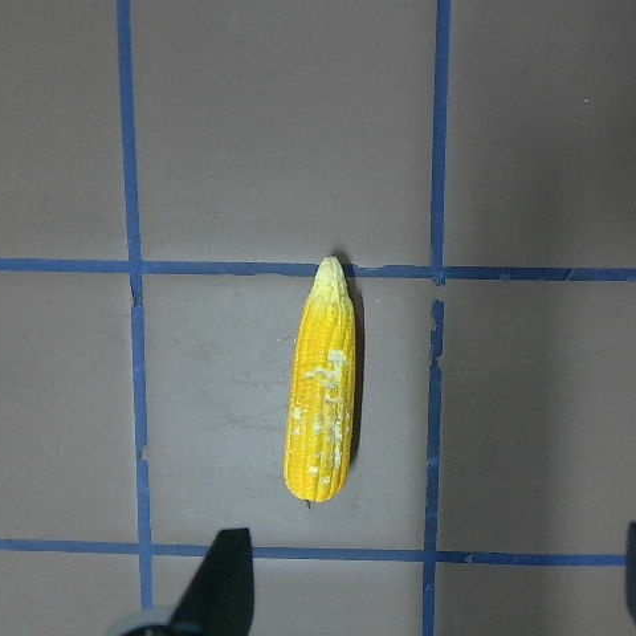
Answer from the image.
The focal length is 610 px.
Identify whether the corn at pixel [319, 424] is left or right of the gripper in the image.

left

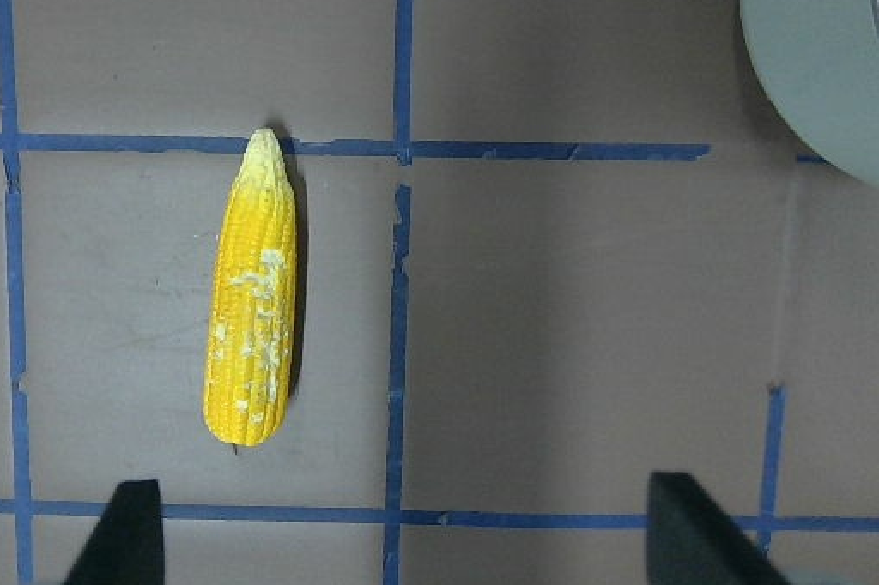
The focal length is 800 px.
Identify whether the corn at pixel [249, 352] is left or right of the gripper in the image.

left

